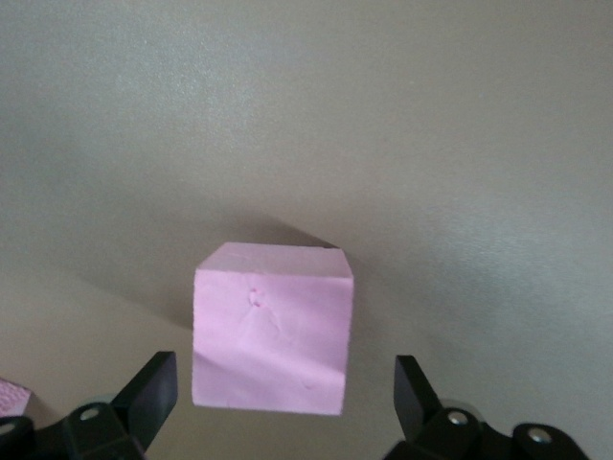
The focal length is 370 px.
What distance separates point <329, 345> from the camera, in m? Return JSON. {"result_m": 0.152}
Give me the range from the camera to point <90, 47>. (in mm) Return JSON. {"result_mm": 185}
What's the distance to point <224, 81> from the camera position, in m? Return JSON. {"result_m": 0.189}
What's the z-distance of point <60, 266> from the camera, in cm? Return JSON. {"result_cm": 20.6}
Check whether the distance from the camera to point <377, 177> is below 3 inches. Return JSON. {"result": false}
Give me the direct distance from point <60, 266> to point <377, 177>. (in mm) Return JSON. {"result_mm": 183}
